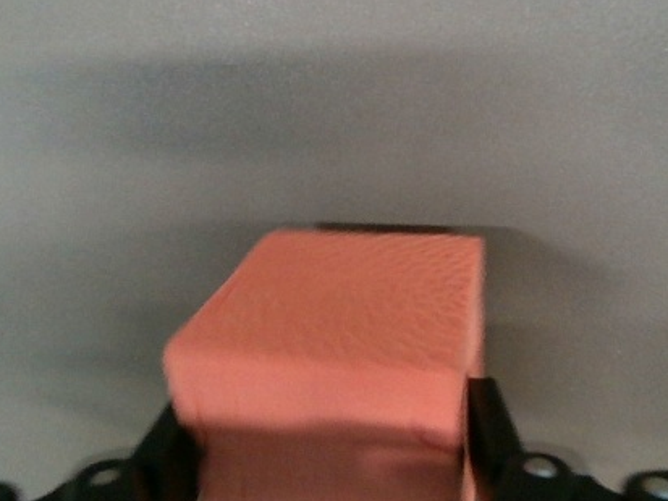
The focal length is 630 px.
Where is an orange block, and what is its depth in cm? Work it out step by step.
Position in the image: (317, 375)
Edge pixels: (172, 395), (463, 395)
Size in pixels = 463 - 172 = 291 px
Real size ≈ 6.1 cm
Depth = focal length * real size / size in pixels = 630 * 6.1 / 291 = 13.2 cm
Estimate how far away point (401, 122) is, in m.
0.181
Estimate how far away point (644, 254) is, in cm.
17.5
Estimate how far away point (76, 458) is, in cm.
24.5
